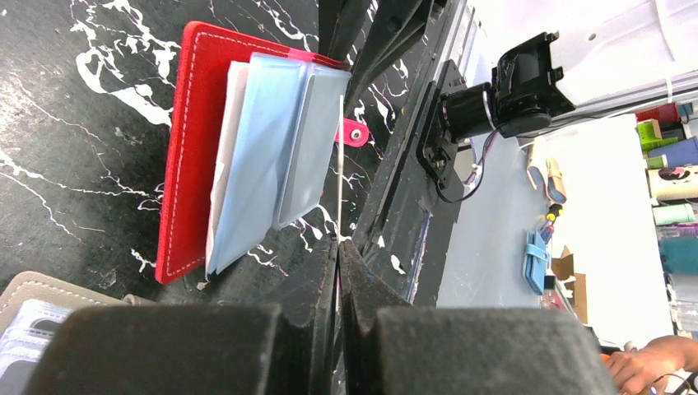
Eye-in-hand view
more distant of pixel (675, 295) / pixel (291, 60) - Pixel (675, 295).
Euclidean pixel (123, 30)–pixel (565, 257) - 233cm.
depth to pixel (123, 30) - 19cm.
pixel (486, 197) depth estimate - 56cm.
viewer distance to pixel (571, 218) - 242cm.
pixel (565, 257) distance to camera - 201cm.
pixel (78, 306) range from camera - 15cm.
